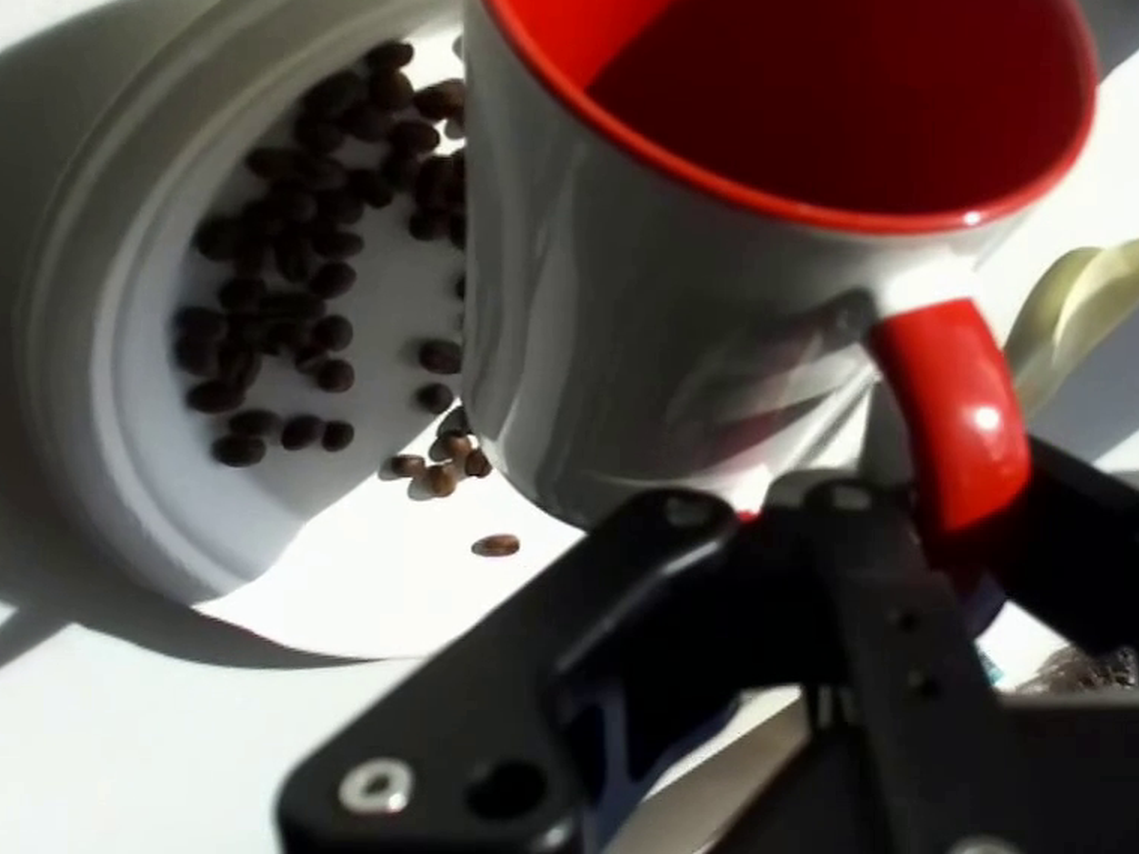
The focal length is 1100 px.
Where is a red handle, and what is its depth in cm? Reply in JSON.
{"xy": [956, 413], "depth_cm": 12.9}
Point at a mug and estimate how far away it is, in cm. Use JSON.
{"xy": [746, 117], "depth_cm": 18.6}
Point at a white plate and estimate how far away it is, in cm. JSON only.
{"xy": [74, 329], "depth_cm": 22.6}
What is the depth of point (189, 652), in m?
0.319
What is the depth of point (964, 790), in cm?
7.8
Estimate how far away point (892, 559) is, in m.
0.114
